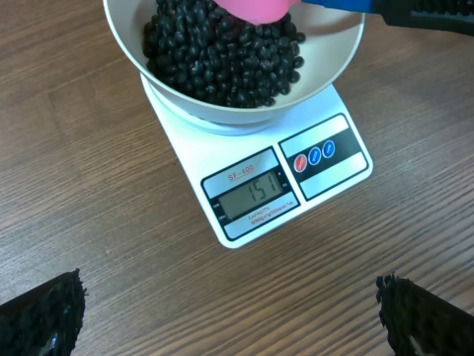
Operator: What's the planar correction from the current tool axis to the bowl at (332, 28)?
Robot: The sideways and vertical offset from the gripper's axis to the bowl at (332, 28) is 70 mm right and 68 mm up.
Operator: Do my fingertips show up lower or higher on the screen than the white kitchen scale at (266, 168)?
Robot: The fingertips are lower in the photo.
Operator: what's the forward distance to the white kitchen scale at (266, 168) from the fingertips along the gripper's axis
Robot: Still 173 mm.
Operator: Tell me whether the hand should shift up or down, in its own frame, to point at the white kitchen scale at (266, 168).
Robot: You'd move down.
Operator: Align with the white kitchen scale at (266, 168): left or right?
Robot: Right, as far as I can tell.
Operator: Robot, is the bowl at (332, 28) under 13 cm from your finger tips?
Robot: No.
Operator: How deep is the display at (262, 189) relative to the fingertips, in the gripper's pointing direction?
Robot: Something like 165 mm.
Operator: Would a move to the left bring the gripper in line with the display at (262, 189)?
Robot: No.
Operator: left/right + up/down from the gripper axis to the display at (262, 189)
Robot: Move the gripper 19 mm right and 53 mm down.
